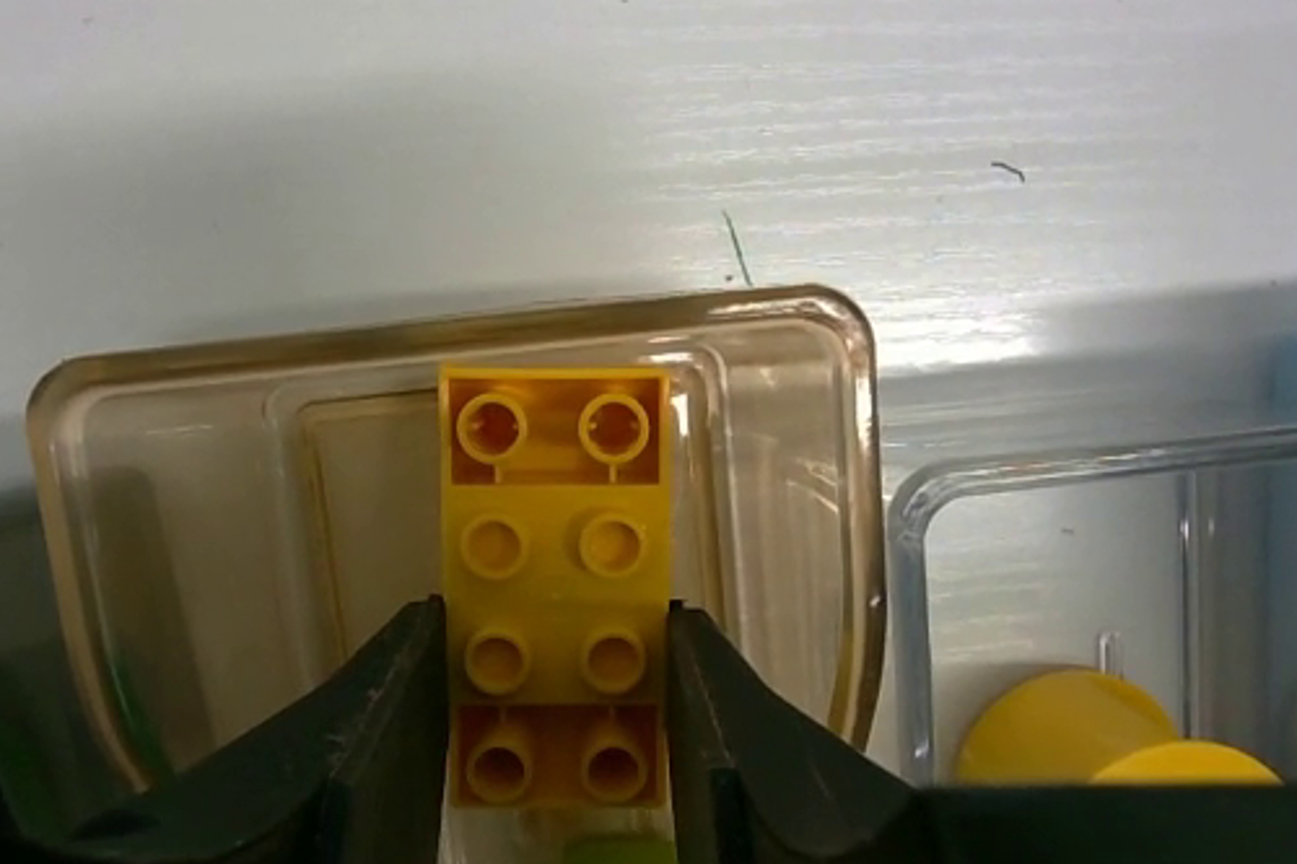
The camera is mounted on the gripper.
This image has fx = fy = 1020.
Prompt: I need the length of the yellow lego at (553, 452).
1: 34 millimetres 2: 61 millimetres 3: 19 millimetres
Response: 2: 61 millimetres

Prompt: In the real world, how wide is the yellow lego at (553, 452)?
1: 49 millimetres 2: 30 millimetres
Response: 2: 30 millimetres

